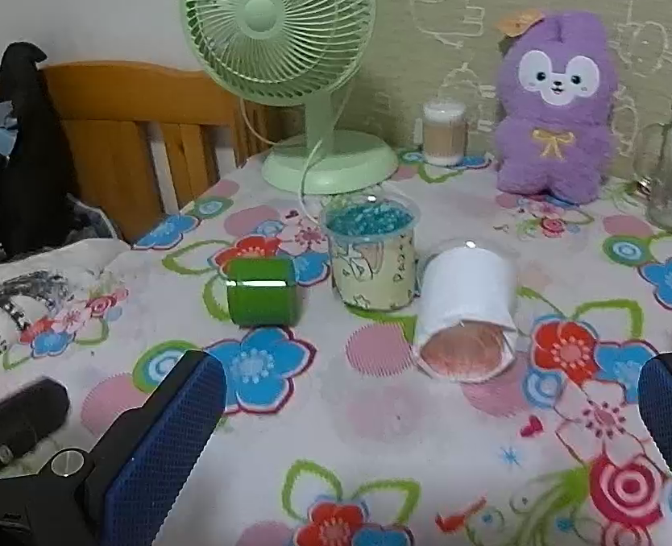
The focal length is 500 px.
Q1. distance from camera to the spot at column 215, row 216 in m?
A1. 0.546 meters.

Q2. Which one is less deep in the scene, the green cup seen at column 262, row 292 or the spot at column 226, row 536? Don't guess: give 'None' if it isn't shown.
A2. The spot at column 226, row 536.

